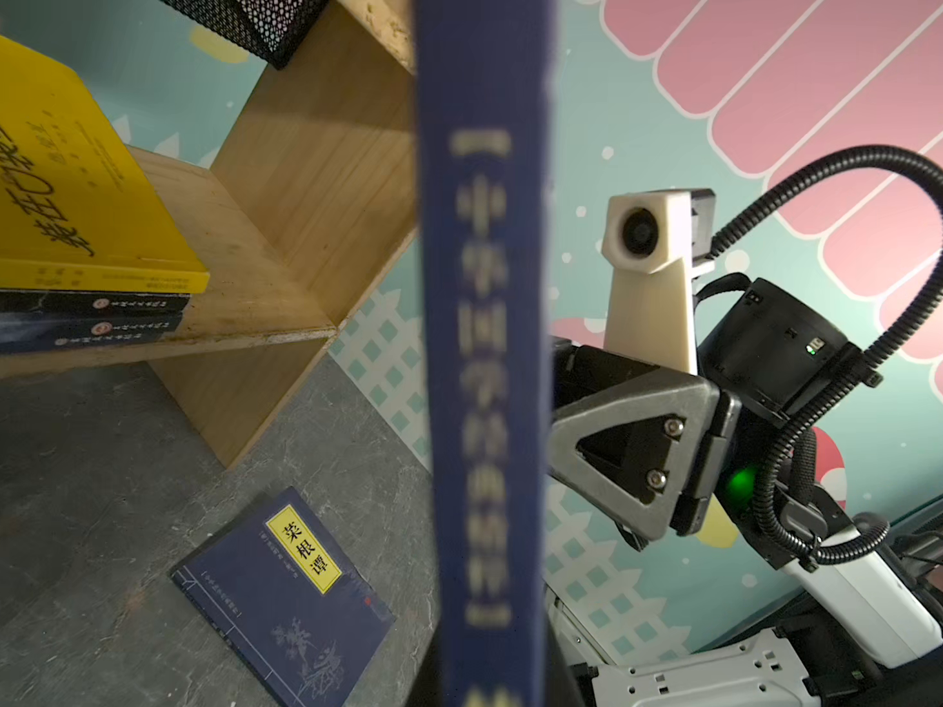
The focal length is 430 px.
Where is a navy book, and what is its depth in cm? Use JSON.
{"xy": [271, 581], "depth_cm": 42.0}
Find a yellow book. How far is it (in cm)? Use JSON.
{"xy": [9, 191], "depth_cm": 17.9}
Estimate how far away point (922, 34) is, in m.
0.503
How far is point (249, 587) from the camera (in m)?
0.403
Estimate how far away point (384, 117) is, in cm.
36.1
